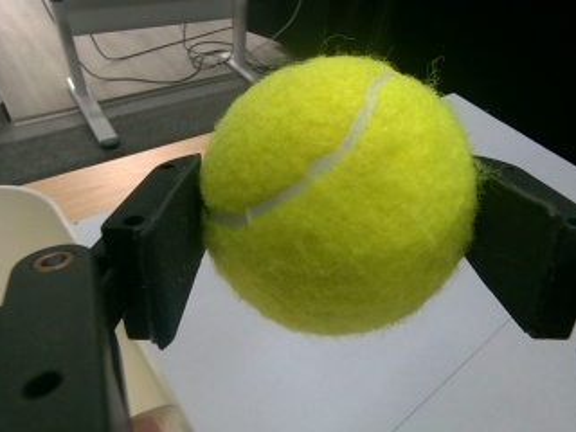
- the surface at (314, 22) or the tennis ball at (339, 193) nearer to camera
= tennis ball at (339, 193)
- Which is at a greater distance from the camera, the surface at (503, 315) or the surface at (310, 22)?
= surface at (310, 22)
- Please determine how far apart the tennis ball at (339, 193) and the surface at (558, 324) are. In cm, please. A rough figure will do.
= 6
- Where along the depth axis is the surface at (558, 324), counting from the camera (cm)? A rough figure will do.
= 8
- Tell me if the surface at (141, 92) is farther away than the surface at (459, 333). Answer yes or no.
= Yes
